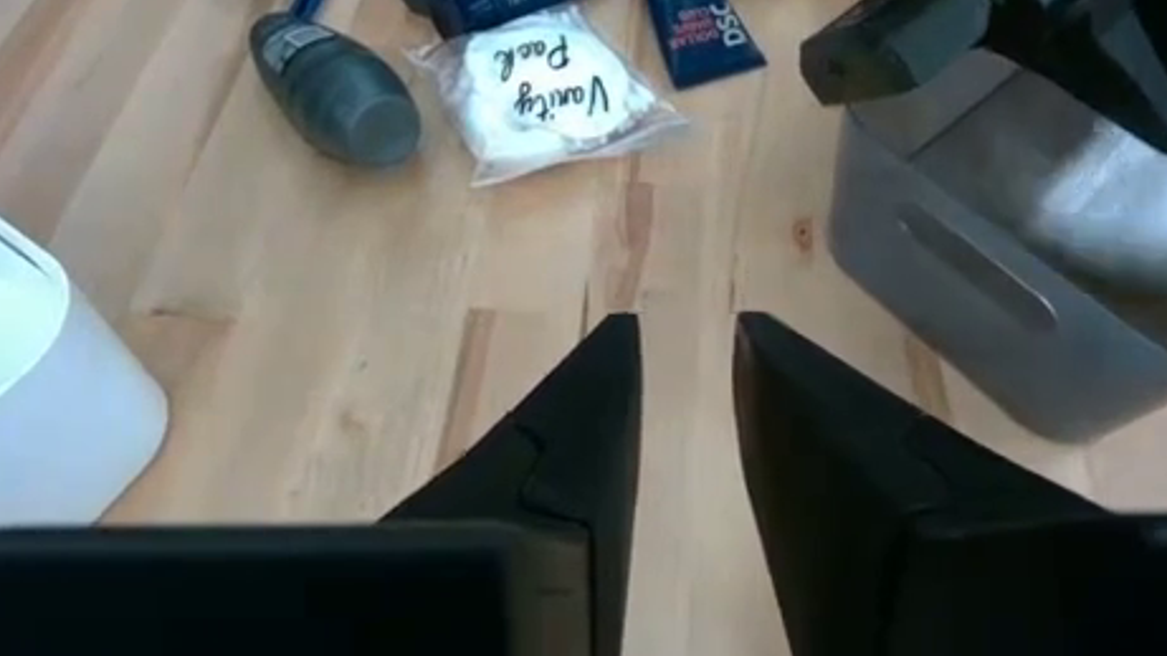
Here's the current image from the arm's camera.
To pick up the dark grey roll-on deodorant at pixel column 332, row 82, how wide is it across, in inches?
1.7 inches
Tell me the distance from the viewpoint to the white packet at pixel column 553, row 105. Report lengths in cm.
34.1 centimeters
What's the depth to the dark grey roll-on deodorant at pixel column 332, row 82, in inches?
12.9 inches
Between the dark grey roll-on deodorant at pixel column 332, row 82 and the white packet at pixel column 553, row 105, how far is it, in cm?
8.8 centimeters
